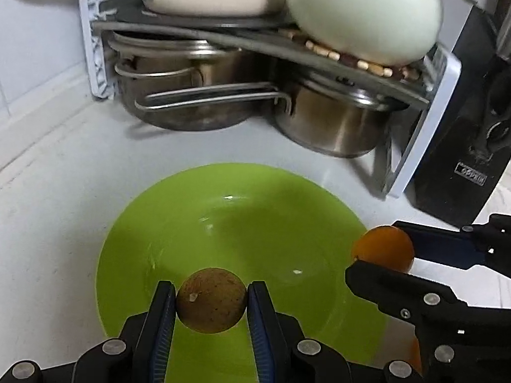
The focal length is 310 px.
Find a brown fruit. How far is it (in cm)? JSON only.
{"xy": [211, 300], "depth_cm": 11.3}
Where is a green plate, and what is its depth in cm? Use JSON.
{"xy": [134, 252], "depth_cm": 22.8}
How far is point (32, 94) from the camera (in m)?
0.32
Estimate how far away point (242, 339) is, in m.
0.20
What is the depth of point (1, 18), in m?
0.23
